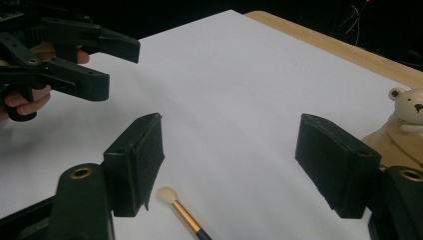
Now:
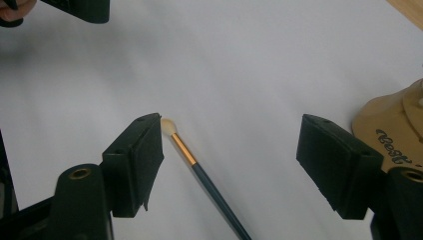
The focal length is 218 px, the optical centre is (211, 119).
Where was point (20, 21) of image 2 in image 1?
[33, 115]
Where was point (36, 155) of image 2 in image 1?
out of view
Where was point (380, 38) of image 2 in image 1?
[353, 88]
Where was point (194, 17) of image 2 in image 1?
[185, 94]
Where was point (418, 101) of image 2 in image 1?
[400, 128]
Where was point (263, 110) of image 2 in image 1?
[262, 165]
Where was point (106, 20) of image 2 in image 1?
[106, 98]
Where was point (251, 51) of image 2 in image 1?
[240, 114]
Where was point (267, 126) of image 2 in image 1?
[269, 180]
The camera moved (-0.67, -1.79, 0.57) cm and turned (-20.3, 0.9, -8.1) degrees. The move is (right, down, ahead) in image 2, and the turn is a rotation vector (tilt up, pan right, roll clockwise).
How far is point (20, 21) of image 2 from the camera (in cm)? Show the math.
Same point in image 1: (33, 115)
Lens distortion: small
Without the rotation = (33, 115) rotated by (20.3, -0.9, 8.1) degrees = (18, 4)
Shift in y = 4 - 21 = -17 px
Pixels from centre = 4 - 119 = -115 px
Depth = (focal length * move down - pixels from centre * move ahead) / shift = (218 * (-1.79) - (-115) * 0.57) / (-17) = (-390.22 - (-65.55)) / (-17) = -324.67 / (-17) = 19.1 cm
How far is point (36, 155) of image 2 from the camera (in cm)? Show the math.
Same point in image 1: out of view, so can't triangulate
Depth ≈ 19.3 cm
